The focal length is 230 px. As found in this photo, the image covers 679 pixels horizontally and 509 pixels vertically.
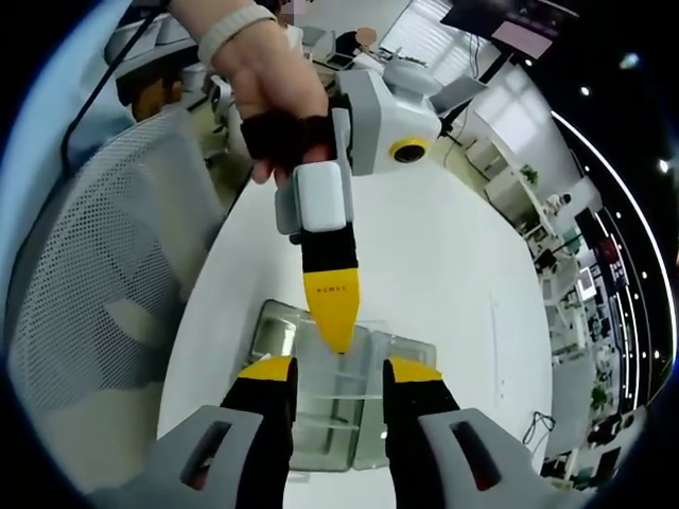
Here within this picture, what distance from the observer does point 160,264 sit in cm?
18.6

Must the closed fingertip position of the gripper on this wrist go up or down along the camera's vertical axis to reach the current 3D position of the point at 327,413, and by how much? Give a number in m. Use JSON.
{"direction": "down", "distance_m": 0.112}

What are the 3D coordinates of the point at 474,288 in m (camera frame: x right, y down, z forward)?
(0.305, 0.067, 0.442)

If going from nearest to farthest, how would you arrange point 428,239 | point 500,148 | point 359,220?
point 359,220
point 428,239
point 500,148

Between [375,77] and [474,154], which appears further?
[474,154]

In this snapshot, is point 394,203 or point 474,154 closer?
point 394,203

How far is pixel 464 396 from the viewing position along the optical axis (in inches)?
11.74

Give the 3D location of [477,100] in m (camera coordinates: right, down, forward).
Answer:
(2.756, -3.192, 3.001)

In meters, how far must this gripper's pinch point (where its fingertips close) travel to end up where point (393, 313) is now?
0.203

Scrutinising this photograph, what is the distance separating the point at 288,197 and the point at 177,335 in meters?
0.194

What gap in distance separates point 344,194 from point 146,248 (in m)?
0.212

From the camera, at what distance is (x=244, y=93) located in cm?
11.5

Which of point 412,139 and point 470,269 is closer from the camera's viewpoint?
point 412,139

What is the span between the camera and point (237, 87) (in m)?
0.114

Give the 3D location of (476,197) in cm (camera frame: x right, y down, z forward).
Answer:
(52.7, -23.8, 72.8)

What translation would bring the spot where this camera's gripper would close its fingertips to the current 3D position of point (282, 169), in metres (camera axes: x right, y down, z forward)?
(-0.041, -0.119, 0.006)

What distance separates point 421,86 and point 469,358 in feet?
1.394

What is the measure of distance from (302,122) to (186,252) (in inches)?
8.04

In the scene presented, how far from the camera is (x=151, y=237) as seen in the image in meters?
0.168

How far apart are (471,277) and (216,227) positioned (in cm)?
50.9

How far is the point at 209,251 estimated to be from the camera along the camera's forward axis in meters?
0.251

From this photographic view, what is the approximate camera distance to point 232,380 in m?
0.189

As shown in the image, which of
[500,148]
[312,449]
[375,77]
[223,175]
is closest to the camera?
[375,77]

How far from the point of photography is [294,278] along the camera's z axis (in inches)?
10.77

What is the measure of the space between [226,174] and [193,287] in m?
1.154

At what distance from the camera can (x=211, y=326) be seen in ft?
0.671

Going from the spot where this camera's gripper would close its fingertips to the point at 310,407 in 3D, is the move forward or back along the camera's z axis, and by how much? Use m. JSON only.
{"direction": "forward", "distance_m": 0.082}
